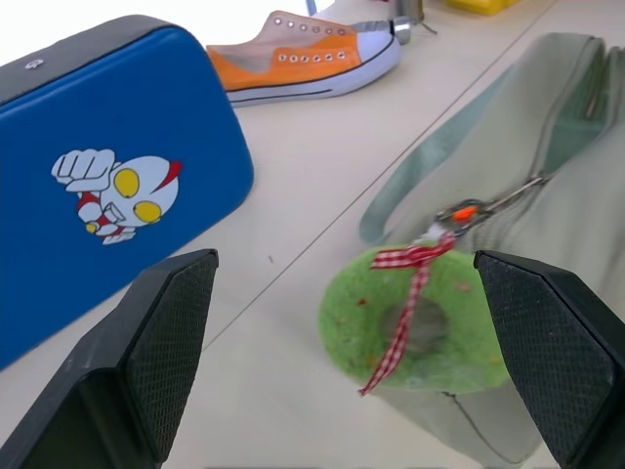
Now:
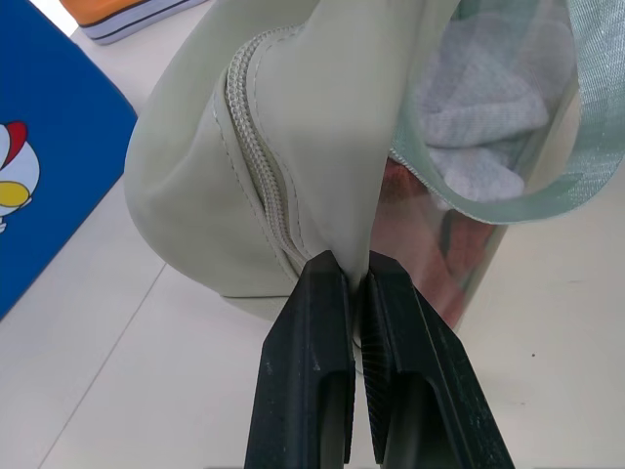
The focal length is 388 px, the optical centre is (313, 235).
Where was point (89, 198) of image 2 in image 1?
[197, 231]
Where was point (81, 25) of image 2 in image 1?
hidden
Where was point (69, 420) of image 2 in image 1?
hidden
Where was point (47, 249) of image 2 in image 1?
[150, 263]
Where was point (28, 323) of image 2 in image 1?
hidden
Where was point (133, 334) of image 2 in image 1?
[216, 357]
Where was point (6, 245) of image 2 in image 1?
[125, 251]
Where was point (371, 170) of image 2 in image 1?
moved
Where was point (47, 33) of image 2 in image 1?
[225, 104]
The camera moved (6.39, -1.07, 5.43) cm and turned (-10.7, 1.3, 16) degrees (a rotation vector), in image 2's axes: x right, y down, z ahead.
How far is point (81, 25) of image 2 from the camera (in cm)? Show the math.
Same point in image 1: hidden, so can't triangulate
Depth by eye ≈ 49.0 cm
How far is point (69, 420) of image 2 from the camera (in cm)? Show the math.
Same point in image 1: hidden, so can't triangulate
Depth by eye ≈ 25.9 cm
